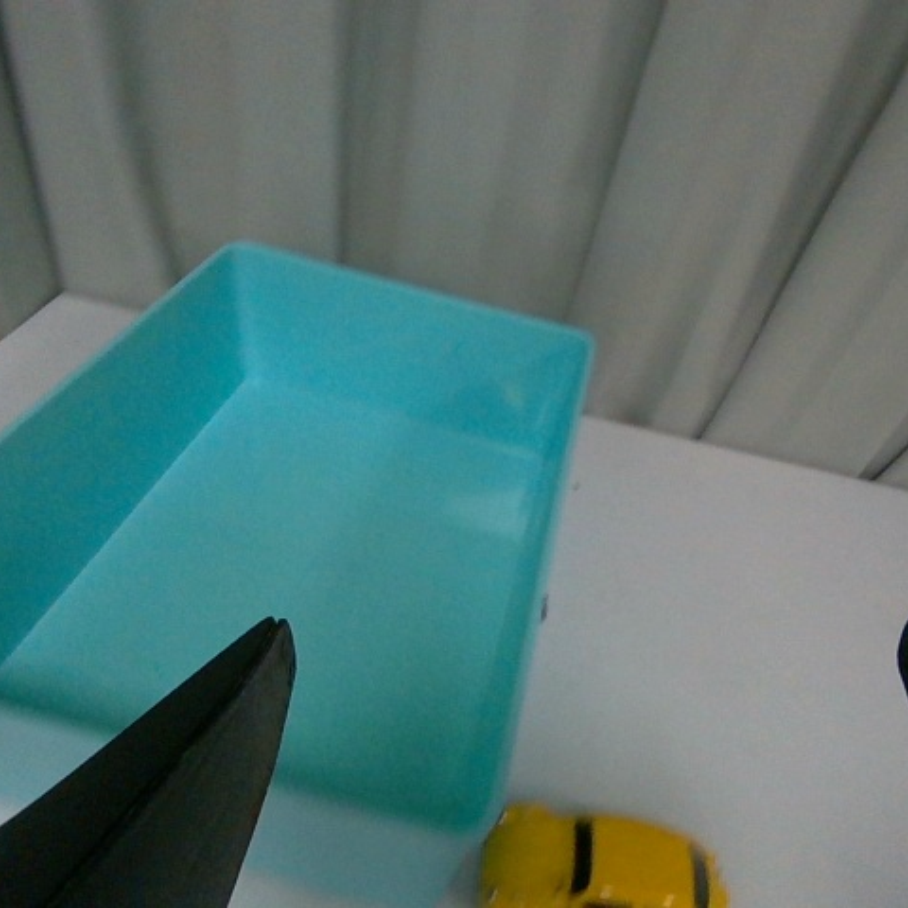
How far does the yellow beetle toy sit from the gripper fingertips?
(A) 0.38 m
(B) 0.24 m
B
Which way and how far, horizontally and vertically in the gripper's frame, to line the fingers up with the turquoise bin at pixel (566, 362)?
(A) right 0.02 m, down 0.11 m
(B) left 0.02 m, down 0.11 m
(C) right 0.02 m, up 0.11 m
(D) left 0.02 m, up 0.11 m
A
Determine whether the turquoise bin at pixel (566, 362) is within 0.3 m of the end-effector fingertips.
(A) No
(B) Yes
A
